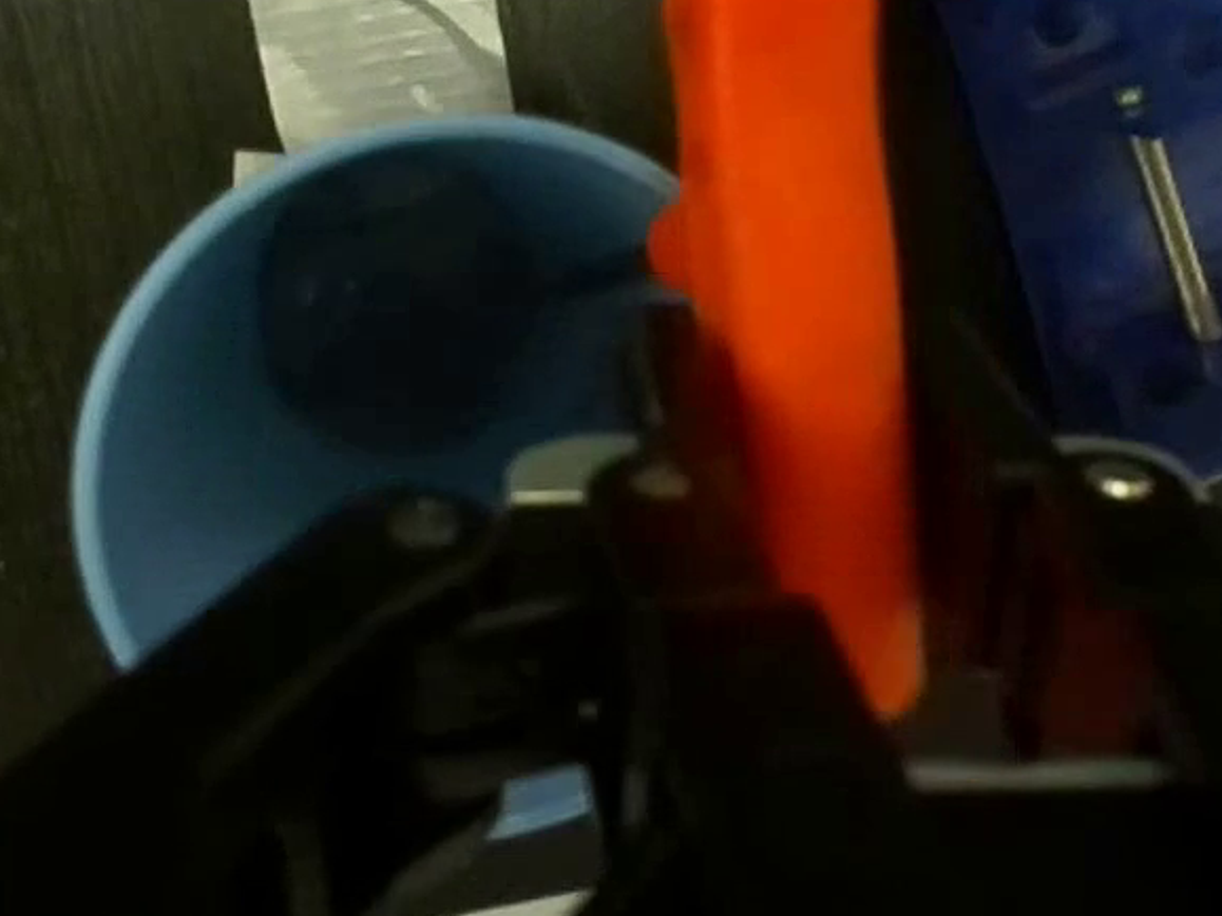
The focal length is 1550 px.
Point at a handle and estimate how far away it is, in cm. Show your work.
Location: (784, 127)
Edge pixels: (702, 331), (904, 318)
Span in pixels = √((904 - 702)² + (331 - 318)²) = 202 px
Real span ≈ 1.9 cm
Distance from the camera = focal length × real span / span in pixels = 1550 × 1.9 / 202 = 14.6 cm
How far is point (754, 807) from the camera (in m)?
0.08
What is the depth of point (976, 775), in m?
0.10
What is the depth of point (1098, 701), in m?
0.11
